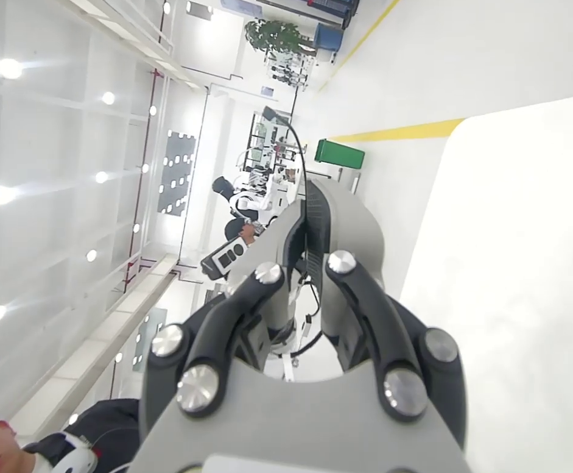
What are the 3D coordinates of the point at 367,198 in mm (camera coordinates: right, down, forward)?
(753, -368, 2430)

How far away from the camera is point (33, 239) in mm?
4696

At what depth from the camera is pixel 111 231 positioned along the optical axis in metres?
6.254

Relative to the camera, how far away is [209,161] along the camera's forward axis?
280.31 inches

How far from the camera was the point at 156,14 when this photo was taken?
5582mm

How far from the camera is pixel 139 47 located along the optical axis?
5.515m

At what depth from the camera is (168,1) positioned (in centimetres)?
583.9

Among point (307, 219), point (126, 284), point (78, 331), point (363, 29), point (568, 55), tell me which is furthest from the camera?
point (126, 284)

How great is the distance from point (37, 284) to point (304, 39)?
6.242m

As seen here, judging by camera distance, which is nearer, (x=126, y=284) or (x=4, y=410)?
(x=4, y=410)

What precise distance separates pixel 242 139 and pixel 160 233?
3.327m

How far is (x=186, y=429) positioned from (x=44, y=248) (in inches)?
247.19

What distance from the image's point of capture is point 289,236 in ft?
0.345

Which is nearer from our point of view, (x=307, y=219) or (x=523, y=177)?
(x=307, y=219)

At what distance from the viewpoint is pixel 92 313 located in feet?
20.460

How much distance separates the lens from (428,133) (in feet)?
5.263

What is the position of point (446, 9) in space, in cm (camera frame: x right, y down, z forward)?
(110.2, -155.8, 157.9)

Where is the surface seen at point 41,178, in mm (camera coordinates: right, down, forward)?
(-3911, -986, 4540)

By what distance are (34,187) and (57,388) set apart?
3.303 metres

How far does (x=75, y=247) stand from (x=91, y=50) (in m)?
3.688

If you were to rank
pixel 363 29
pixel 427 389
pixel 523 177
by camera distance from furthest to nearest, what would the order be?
pixel 363 29, pixel 523 177, pixel 427 389

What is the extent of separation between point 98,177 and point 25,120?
1.612 metres

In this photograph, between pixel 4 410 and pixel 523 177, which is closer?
pixel 523 177
